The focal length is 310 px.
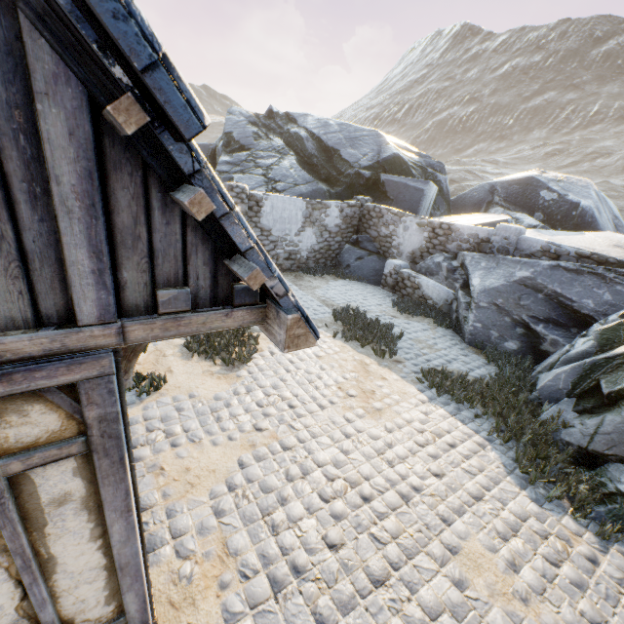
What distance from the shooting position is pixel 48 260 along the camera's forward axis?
4.21ft

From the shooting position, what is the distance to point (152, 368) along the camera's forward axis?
6176 mm

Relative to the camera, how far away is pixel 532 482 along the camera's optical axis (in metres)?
4.76

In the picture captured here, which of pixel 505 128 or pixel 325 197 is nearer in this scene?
pixel 325 197

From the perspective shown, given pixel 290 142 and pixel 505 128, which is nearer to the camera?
pixel 290 142

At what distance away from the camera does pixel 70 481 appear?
66.8 inches

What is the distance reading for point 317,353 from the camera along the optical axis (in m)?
7.50

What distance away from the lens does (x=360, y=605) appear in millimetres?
3156

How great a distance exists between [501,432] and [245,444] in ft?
15.3

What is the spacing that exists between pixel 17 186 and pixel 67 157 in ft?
0.69

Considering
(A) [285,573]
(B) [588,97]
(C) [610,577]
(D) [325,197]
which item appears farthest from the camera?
(B) [588,97]

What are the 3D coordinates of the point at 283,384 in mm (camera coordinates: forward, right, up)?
(6242, -575, -1453)

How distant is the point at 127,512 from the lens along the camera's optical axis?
1.95 metres

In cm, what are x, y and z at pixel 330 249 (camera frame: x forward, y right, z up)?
(1392, 80, 281)

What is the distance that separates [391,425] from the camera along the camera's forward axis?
5.58 m

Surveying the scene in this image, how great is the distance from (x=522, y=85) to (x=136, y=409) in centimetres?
9542

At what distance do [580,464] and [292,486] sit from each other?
4.91 m

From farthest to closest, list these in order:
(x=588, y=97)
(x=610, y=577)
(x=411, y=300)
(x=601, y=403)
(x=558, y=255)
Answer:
(x=588, y=97), (x=411, y=300), (x=558, y=255), (x=601, y=403), (x=610, y=577)

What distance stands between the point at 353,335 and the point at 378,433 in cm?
320

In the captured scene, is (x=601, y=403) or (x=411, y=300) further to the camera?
(x=411, y=300)

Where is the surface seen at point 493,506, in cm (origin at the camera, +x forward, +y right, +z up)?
(438, 255, -273)

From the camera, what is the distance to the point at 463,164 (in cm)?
4941

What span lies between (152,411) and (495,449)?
19.2 feet
